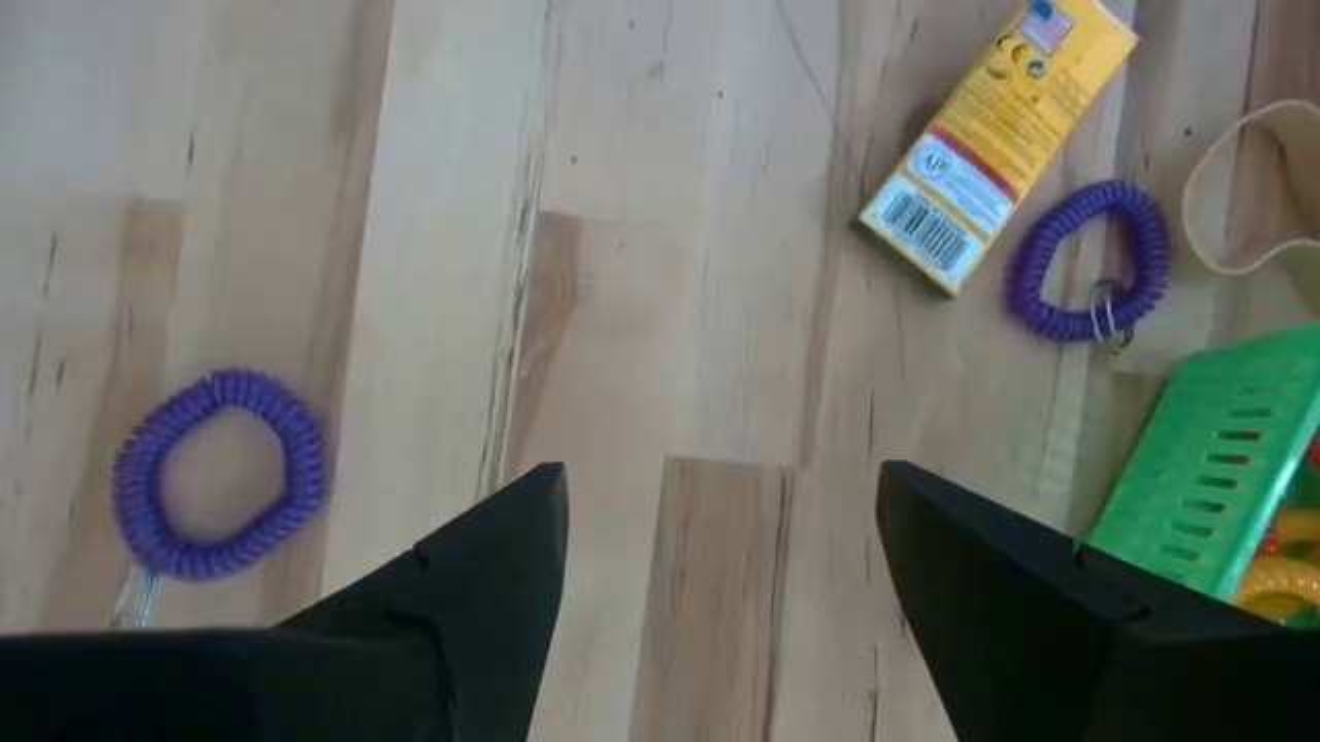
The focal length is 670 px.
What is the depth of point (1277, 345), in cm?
18.1
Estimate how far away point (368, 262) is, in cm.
17.7
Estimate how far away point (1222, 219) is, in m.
0.22
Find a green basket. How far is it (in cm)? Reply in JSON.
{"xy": [1230, 464], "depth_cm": 17.3}
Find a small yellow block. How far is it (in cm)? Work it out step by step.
Position in the image: (997, 124)
Opposite edges: (953, 93), (1047, 166)
Span in pixels = sqrt((1047 - 953)**2 + (166 - 93)**2) = 119 px
True span ~ 3.5 cm
Distance = focal length * true span / span in pixels = 670 * 3.5 / 119 = 19.7 cm
